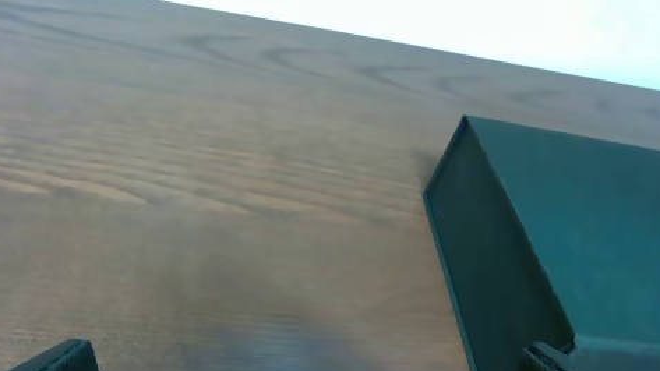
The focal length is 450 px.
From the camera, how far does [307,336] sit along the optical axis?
260 millimetres

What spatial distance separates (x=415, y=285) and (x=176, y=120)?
0.774ft

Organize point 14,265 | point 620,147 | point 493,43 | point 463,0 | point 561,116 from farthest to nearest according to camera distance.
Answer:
point 493,43 → point 463,0 → point 561,116 → point 620,147 → point 14,265

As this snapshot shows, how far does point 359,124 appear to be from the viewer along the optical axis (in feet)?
1.466

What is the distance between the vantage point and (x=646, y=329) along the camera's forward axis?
0.694ft

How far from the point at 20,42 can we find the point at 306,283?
1.188ft

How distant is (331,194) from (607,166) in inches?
7.62

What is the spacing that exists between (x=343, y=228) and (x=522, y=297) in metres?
0.135

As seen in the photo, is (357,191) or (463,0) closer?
(357,191)

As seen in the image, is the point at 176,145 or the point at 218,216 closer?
the point at 218,216

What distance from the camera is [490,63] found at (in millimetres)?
646

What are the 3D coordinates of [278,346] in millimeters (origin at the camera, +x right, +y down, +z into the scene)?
(-29, 91, 251)

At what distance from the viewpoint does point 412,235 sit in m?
0.348

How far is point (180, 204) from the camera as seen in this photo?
312 mm

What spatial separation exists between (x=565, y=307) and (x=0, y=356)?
0.271 meters

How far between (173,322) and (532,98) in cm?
52.3

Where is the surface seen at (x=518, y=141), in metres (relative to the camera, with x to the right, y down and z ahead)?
(0.128, -0.030, 0.319)

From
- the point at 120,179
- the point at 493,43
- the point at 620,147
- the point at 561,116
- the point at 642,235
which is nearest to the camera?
the point at 642,235

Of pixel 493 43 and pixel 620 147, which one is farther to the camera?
pixel 493 43

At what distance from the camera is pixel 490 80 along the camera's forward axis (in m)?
0.605

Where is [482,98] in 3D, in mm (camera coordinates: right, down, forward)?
(180, -103, 555)

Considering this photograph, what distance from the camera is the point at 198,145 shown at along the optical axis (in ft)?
1.195

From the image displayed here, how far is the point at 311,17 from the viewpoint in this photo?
0.598 meters
